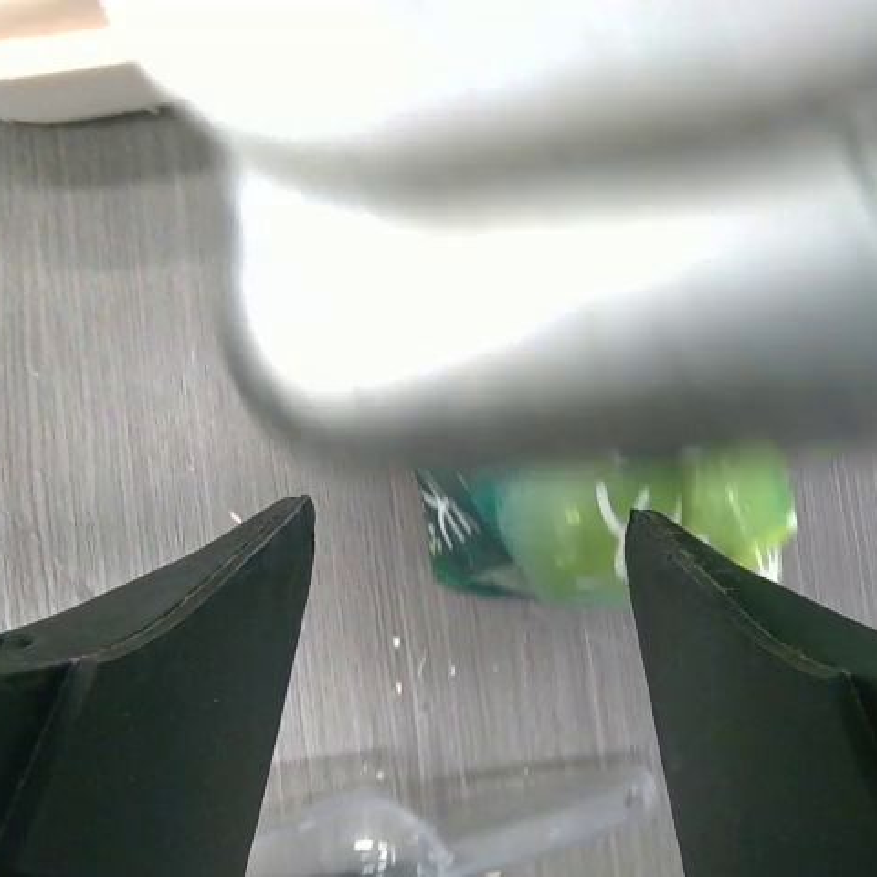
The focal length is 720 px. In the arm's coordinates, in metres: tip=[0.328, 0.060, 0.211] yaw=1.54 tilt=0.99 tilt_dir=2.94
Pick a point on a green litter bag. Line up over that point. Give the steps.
Green litter bag: at (536, 530)
Going straight down, the gripper lands at: (366, 512)
Gap right in the image ≈ 0.035 m
Gap up in the image ≈ -0.004 m
Image right, in the arm's axes = (cos(yaw), sin(yaw)) = (cos(1.54), sin(1.54)) = (0.031, 1.000)
Image up, in the arm's axes = (-sin(yaw), cos(yaw)) = (-1.000, 0.031)
Move = gap right × image right + gap up × image up = 0.035 × (0.031, 1.000) + (-0.004) × (-1.000, 0.031) = (0.005, 0.035) m
New position = tip + move = (0.328, 0.060) + (0.005, 0.035) = (0.333, 0.095) m
Length of the move = √(0.005² + 0.035²) = 0.035 m
Already lined up (within 0.02 m)? 0.035 ≥ 0.02, so no
